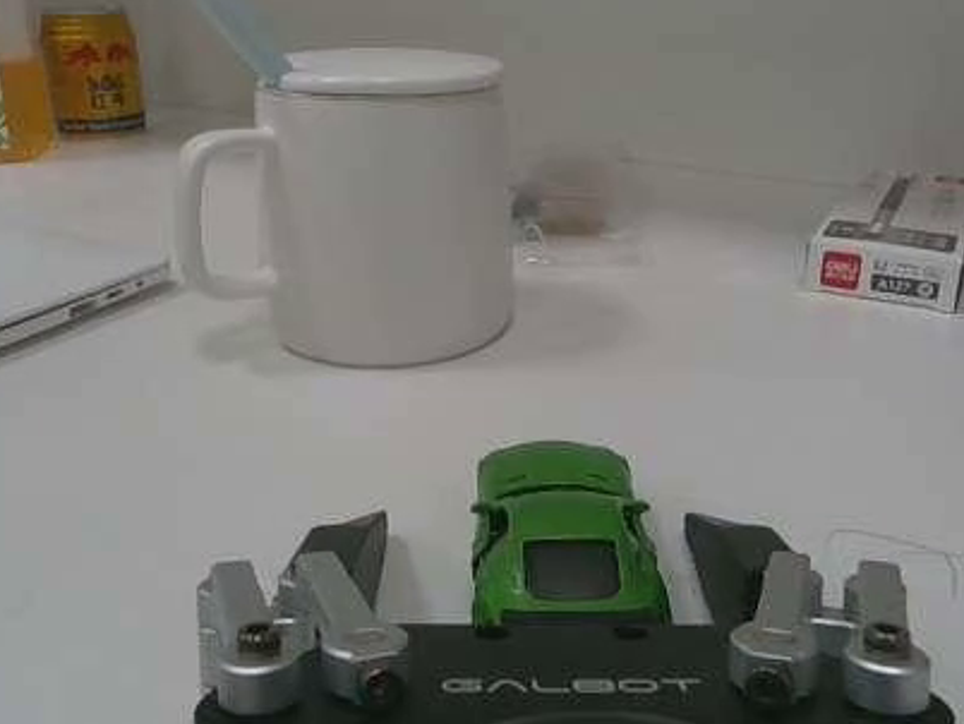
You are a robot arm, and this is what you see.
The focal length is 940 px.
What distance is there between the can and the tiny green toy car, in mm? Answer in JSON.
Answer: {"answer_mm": 596}
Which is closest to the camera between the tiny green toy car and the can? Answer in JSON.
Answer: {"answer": "tiny green toy car"}
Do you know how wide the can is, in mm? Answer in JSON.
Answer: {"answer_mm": 60}
